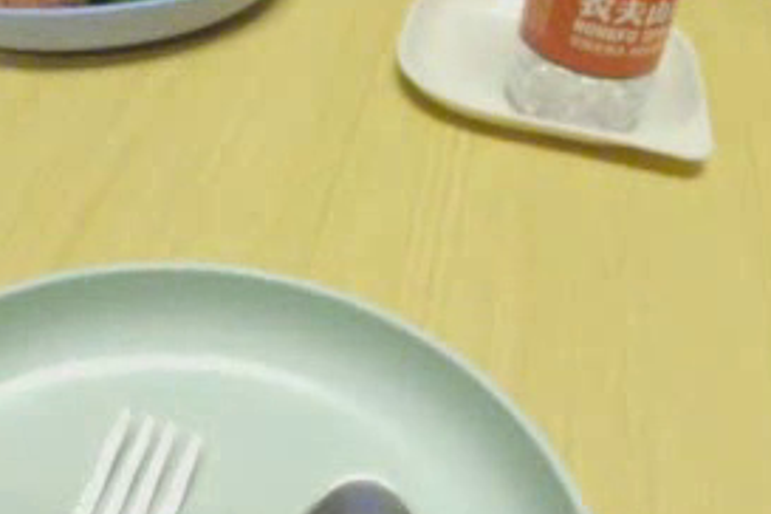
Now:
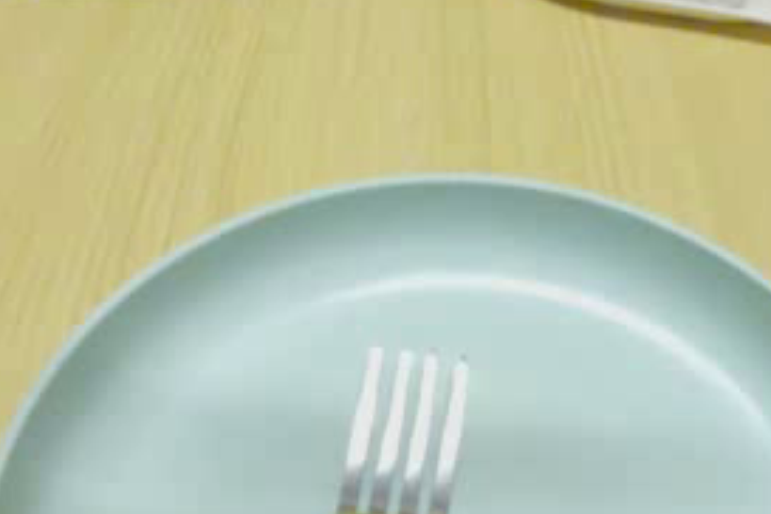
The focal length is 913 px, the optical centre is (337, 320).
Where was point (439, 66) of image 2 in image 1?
[293, 169]
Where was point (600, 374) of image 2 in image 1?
[322, 466]
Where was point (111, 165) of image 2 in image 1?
out of view
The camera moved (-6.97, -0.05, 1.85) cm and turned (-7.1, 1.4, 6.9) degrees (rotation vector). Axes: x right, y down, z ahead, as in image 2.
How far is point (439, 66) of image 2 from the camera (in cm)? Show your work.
Match in image 1: (293, 169)
Lens distortion: too large to triangulate
Depth ≈ 30.5 cm
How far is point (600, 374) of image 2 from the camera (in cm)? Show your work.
Match in image 1: (322, 466)
Lens distortion: too large to triangulate
Depth ≈ 21.5 cm
